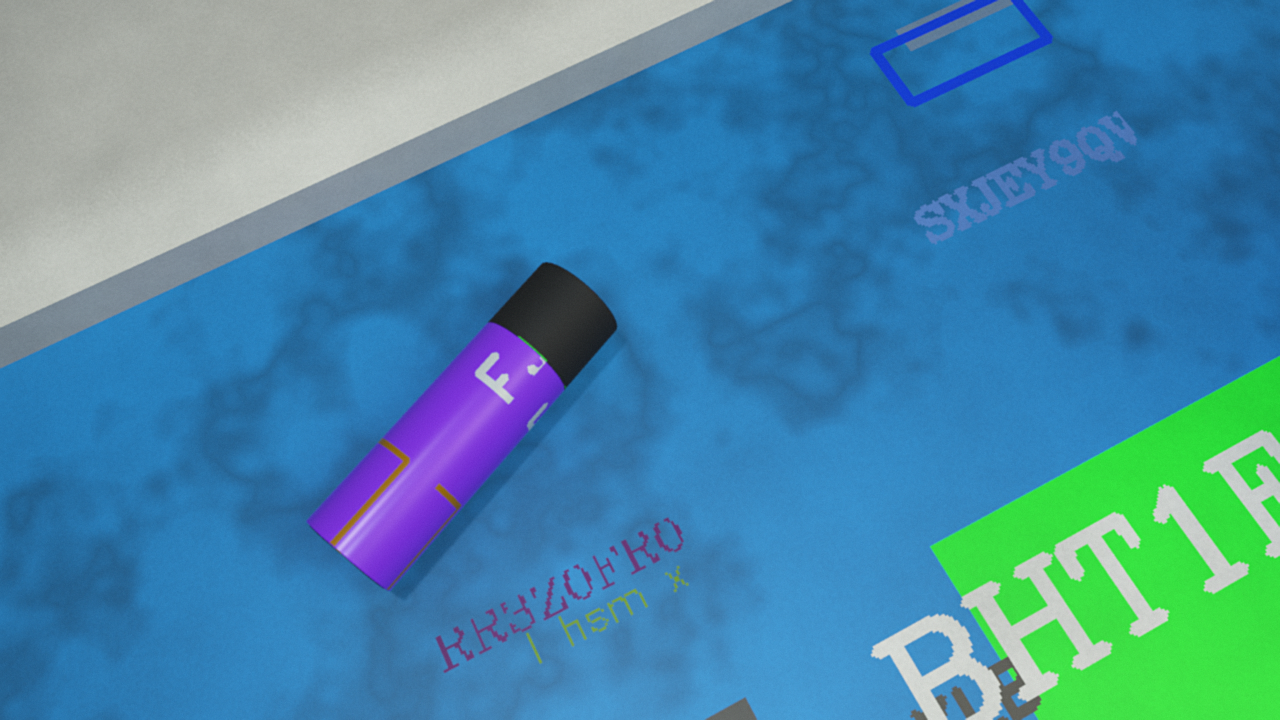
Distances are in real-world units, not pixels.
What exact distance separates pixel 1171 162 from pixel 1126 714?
0.406ft

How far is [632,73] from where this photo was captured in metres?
0.255

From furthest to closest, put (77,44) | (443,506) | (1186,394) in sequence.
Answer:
1. (77,44)
2. (1186,394)
3. (443,506)

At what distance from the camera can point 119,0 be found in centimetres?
25.1

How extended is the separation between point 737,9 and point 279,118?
0.110 meters

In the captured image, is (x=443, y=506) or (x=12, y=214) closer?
(x=443, y=506)

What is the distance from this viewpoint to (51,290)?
0.223 m

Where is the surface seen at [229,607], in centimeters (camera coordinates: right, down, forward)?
(-8.2, 4.9, 21.1)

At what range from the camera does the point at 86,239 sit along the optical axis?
22.7 cm

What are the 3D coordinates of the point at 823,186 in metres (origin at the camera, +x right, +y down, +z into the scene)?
(0.042, -0.040, 0.242)

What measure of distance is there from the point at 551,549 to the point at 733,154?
0.100m

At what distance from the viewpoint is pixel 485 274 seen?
0.776ft

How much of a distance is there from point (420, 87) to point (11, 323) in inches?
3.92

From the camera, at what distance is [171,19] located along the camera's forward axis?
0.814 feet

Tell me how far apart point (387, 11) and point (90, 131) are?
0.235 feet

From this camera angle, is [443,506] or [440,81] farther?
[440,81]

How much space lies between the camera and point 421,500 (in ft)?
0.651

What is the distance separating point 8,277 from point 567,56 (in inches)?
5.10

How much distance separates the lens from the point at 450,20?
24.6 centimetres

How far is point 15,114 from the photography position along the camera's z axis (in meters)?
0.239

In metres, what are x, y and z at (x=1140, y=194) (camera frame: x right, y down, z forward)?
(0.113, -0.038, 0.239)

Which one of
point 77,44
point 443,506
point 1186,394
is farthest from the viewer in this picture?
point 77,44
